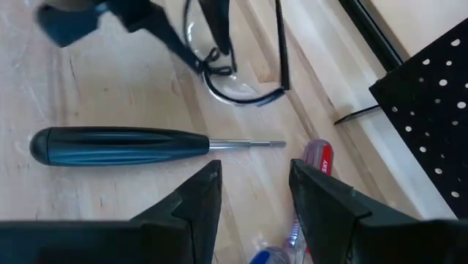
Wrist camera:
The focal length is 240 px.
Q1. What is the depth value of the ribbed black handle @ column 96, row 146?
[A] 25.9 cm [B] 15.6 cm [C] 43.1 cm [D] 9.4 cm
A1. B

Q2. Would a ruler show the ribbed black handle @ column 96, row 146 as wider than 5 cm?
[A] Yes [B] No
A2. B

